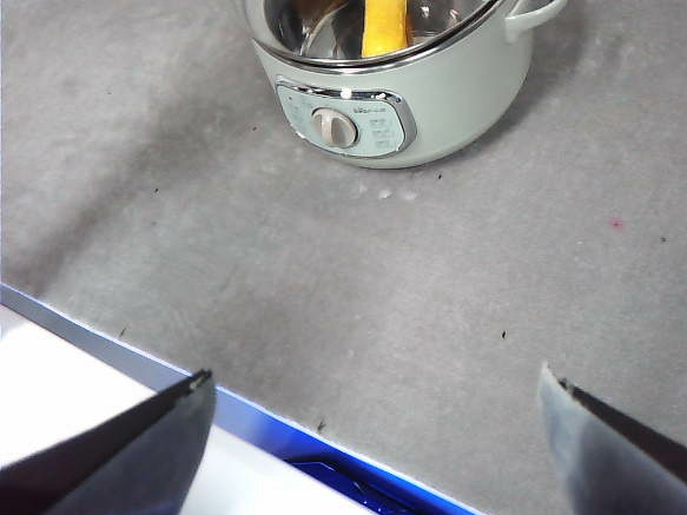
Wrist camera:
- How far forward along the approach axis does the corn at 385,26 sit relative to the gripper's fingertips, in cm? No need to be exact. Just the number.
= 41
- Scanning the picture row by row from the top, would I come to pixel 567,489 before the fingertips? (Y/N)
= N.
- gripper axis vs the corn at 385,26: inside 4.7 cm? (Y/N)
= N.
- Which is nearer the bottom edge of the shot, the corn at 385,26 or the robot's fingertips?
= The robot's fingertips.
